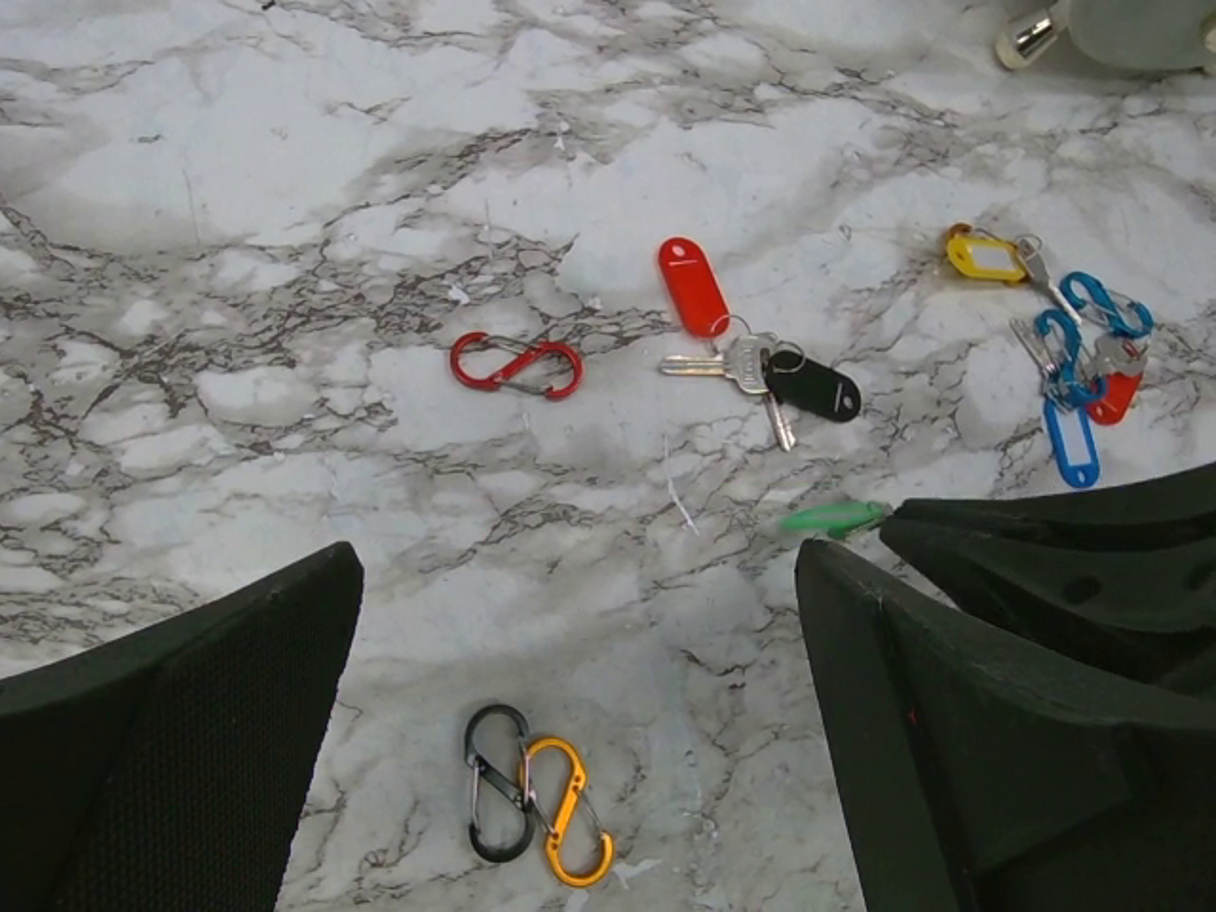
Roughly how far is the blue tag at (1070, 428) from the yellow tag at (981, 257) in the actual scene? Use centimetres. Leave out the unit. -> 9.3
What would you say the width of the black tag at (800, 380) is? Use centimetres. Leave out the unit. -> 2.2
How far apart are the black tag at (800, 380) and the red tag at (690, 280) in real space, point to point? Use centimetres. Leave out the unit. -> 6.4
